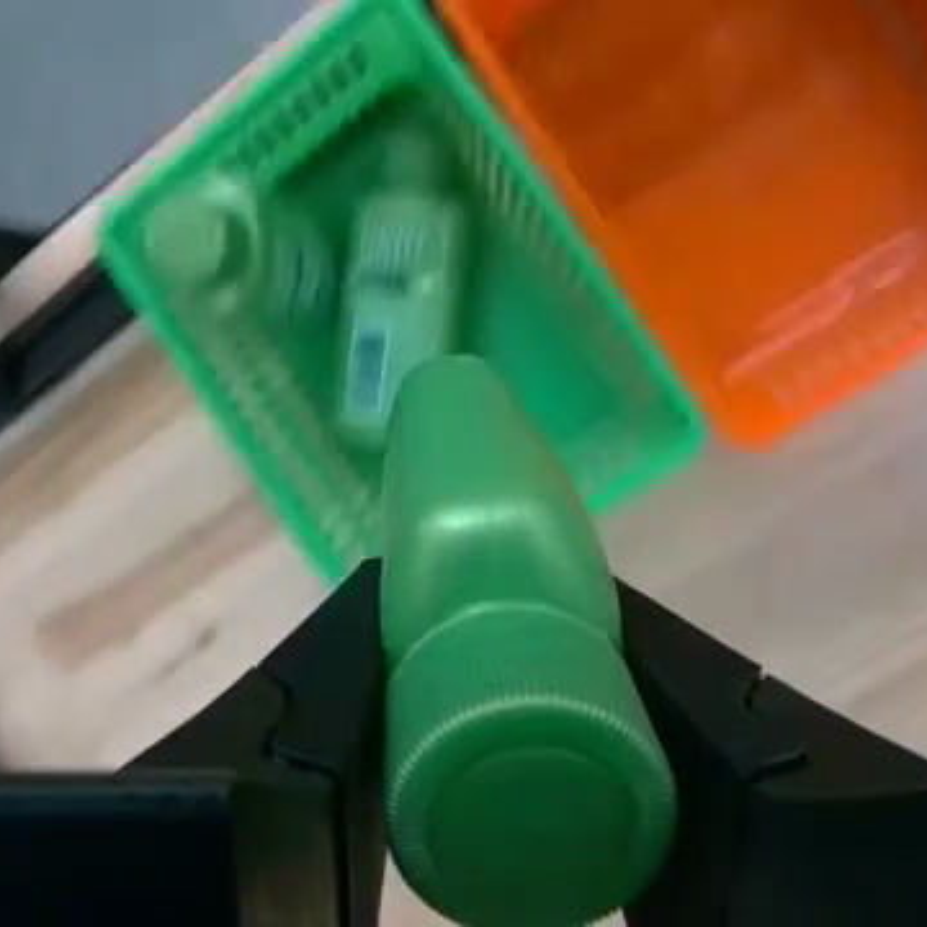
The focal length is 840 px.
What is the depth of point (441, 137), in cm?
26.5
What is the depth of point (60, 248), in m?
0.31
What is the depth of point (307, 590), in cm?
30.8
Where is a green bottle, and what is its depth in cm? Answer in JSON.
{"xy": [531, 789], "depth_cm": 6.2}
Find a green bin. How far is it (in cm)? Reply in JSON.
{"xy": [369, 78], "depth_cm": 24.6}
